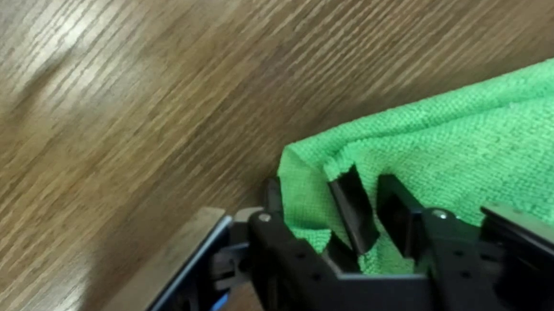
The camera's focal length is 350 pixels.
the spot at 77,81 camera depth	15.3 centimeters
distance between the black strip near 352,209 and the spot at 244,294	8.7 centimeters
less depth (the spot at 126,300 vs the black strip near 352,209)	the spot at 126,300
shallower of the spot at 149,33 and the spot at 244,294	the spot at 149,33
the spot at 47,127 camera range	15.8 centimeters
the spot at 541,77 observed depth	15.3 centimeters
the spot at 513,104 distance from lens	15.2 centimeters
